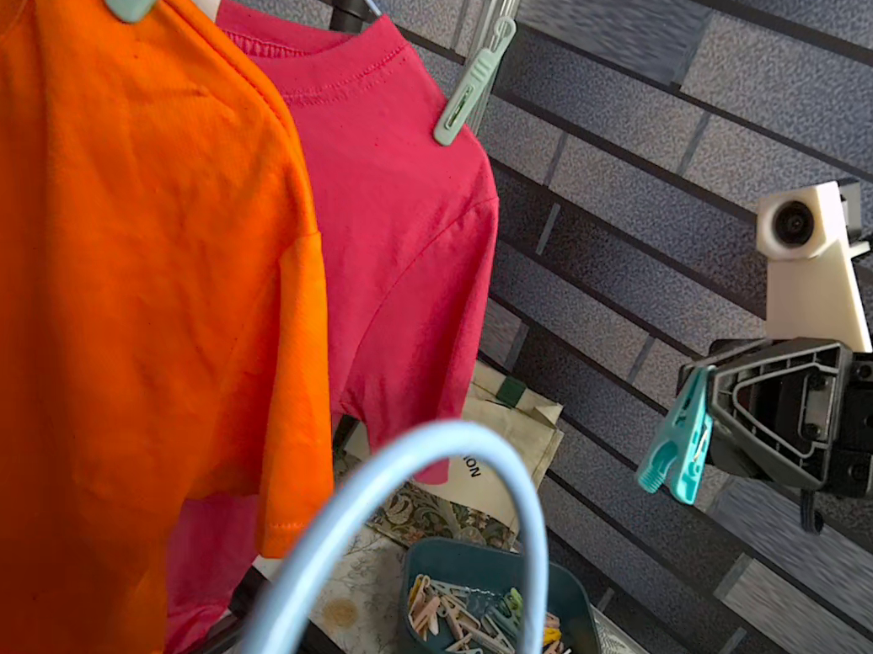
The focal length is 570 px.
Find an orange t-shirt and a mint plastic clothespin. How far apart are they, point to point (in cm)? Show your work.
Orange t-shirt: pixel (10, 305), depth ≈ 26.4 cm
Mint plastic clothespin: pixel (678, 445), depth ≈ 22.9 cm
Offset across the image ≈ 30.5 cm
Depth offset = 26.4 − 22.9 = 3.5 cm
Distance = √(offset across the image² + depth offset²) = √(30.5² + 3.5²) = 30.7 cm
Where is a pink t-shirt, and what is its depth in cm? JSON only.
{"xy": [404, 193], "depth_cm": 37.2}
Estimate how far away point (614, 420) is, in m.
0.820
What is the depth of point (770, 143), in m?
0.654
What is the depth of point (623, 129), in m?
0.738
